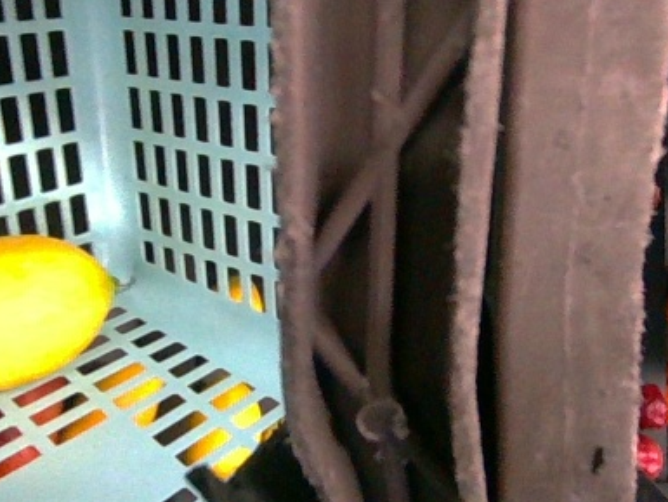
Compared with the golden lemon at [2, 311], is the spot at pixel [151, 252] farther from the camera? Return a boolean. True
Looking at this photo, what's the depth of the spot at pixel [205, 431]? Around 28.5 centimeters.
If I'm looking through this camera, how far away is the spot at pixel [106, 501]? 25.6 centimeters, roughly.
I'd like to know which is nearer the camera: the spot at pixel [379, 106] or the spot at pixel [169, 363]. Pretty sure it's the spot at pixel [379, 106].
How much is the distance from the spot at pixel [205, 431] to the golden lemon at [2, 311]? Roughly 9.8 centimeters in a straight line.
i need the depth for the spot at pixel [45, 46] Maybe 31.9 centimeters.
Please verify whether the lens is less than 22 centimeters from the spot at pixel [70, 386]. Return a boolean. False
